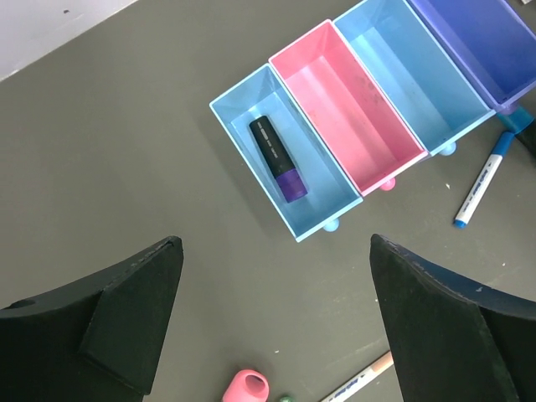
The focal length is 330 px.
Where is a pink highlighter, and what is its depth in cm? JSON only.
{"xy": [248, 387], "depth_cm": 35.0}
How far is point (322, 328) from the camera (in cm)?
37.9
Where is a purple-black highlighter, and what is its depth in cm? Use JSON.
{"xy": [274, 152], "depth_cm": 37.7}
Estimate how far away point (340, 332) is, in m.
0.377
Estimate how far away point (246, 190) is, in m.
0.397
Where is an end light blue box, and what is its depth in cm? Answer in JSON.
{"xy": [260, 95], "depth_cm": 38.2}
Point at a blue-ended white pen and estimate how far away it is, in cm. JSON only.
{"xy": [507, 137], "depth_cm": 36.7}
